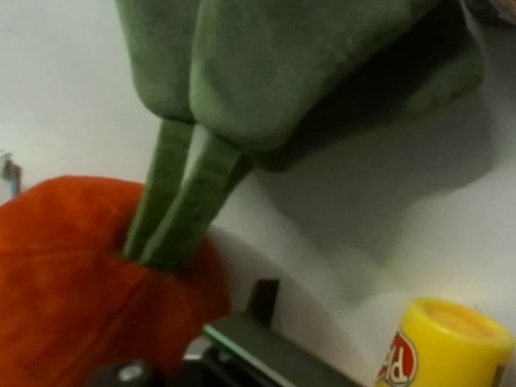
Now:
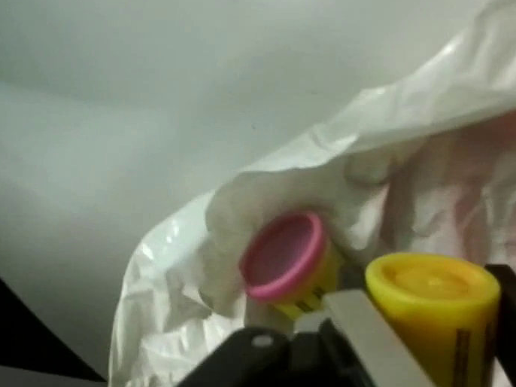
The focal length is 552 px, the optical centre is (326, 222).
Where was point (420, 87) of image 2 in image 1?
out of view
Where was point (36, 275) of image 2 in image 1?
out of view
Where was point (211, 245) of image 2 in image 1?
out of view
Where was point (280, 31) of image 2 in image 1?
out of view
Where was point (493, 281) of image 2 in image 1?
on the gripper
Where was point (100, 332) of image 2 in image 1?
out of view
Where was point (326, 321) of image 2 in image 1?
on the gripper
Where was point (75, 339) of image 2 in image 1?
out of view
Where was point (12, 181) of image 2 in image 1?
out of view
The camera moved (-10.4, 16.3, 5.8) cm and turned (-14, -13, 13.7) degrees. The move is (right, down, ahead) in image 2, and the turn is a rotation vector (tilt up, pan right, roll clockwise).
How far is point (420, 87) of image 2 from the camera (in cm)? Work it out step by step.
Same point in image 1: out of view, so can't triangulate
Estimated depth ≈ 20.8 cm
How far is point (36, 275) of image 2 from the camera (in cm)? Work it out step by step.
Same point in image 1: out of view, so can't triangulate
Estimated depth ≈ 33.2 cm
